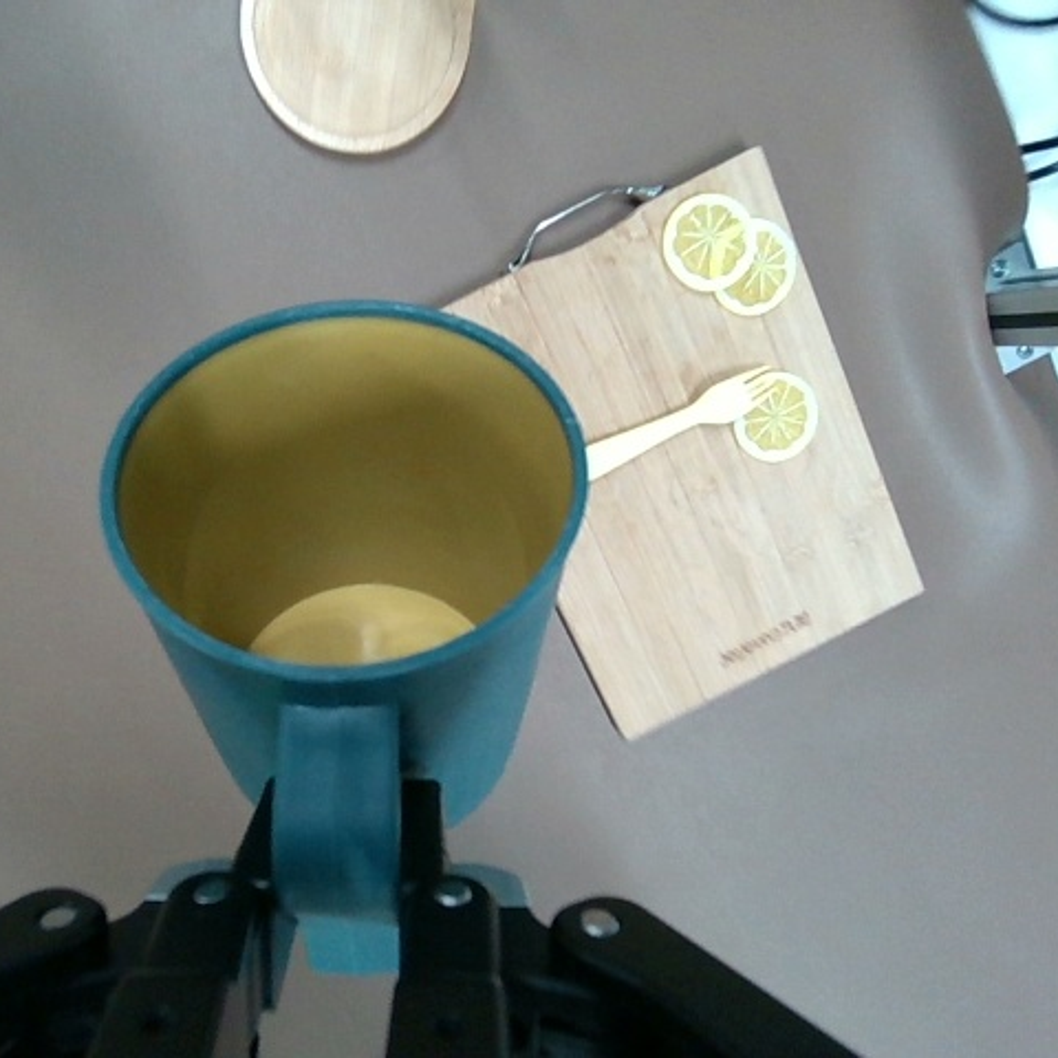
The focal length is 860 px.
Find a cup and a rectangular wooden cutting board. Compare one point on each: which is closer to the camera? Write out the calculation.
Cup: at (342, 490), depth ≈ 20.1 cm
Rectangular wooden cutting board: at (719, 563), depth ≈ 58.7 cm
Comparison: 20.1 < 58.7
Closer to the camera: cup
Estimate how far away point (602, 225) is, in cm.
54.5
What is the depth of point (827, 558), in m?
0.594
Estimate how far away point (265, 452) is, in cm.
18.4
